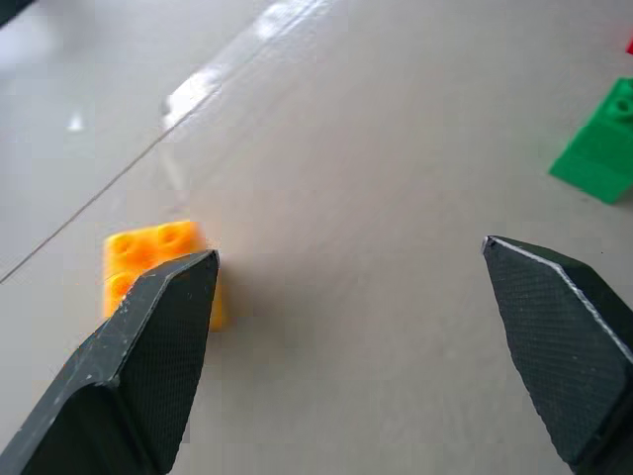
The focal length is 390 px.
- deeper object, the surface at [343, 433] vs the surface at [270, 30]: The surface at [270, 30].
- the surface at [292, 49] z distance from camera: 23.7 cm.
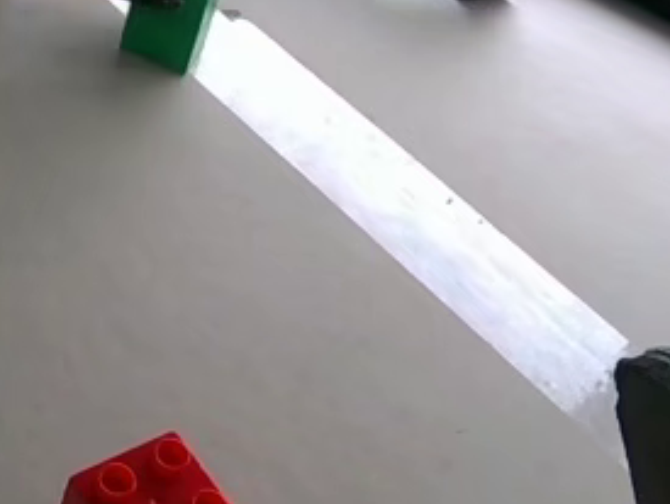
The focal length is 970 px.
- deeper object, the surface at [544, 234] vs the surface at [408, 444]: The surface at [544, 234].
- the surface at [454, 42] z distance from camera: 49.6 cm.
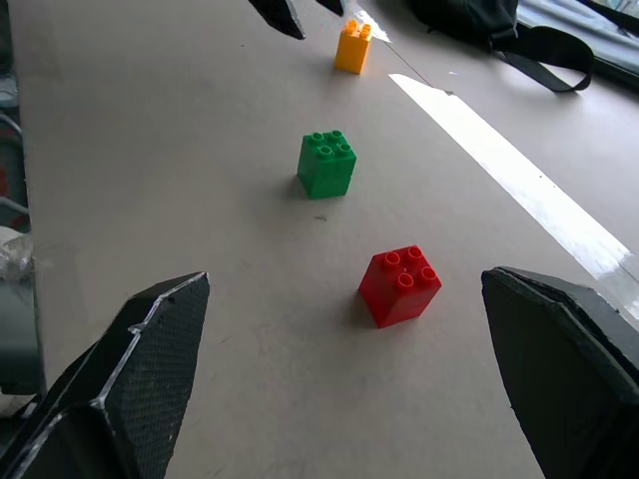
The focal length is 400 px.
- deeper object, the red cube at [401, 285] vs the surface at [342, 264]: The surface at [342, 264].
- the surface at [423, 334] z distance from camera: 22.7 cm.
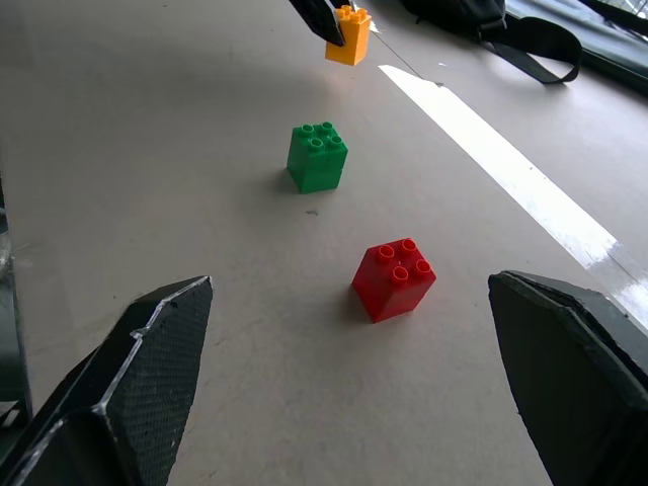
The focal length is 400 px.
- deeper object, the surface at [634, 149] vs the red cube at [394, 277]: The surface at [634, 149].
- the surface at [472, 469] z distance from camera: 18.5 cm.
